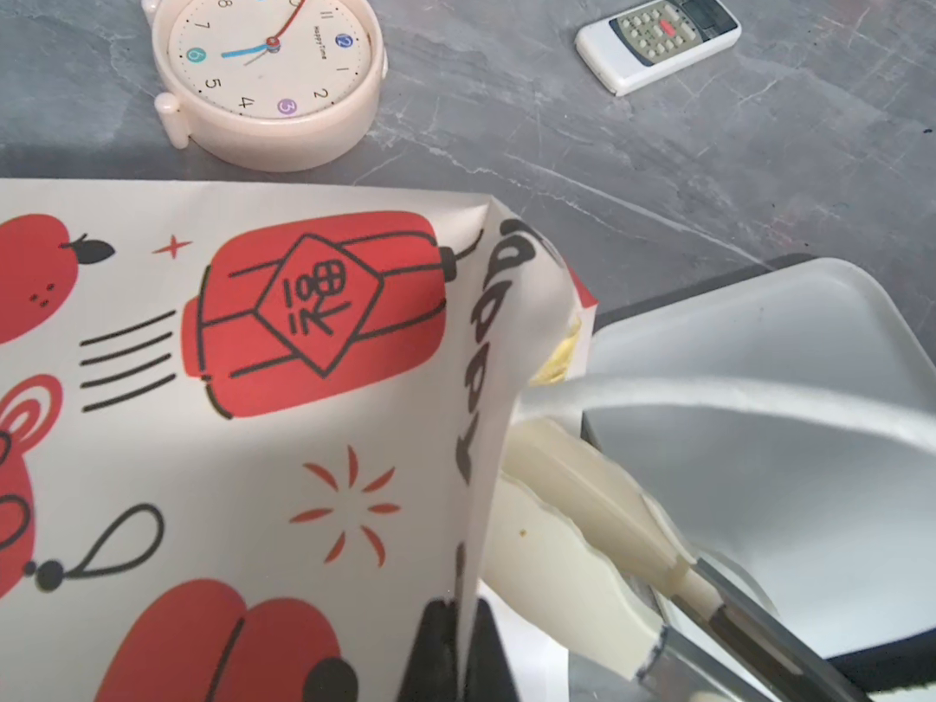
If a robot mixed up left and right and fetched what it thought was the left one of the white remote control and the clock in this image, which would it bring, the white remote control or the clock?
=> The white remote control
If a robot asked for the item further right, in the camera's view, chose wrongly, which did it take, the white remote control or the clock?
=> The clock
